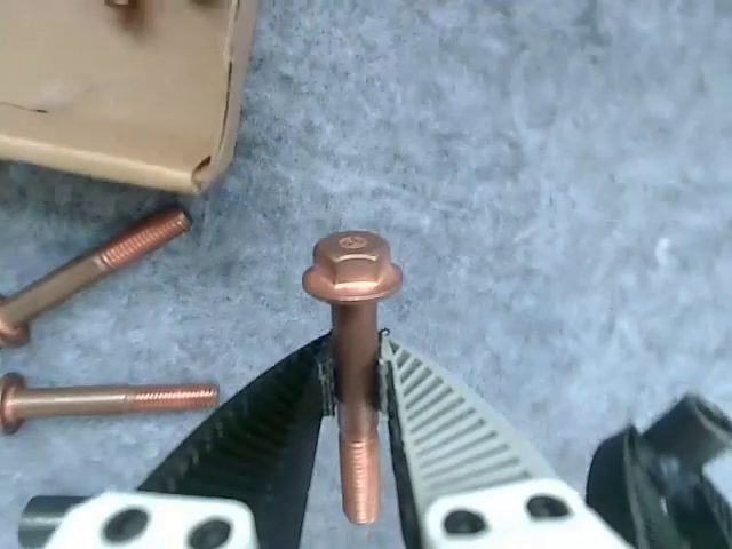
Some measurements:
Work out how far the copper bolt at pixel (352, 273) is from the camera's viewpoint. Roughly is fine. Around 4 inches.
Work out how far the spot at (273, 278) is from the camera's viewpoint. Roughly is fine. Around 7 inches.
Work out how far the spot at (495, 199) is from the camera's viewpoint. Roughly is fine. Around 7 inches.
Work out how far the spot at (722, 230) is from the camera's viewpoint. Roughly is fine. Around 7 inches.
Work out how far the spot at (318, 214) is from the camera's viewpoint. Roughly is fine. Around 7 inches.
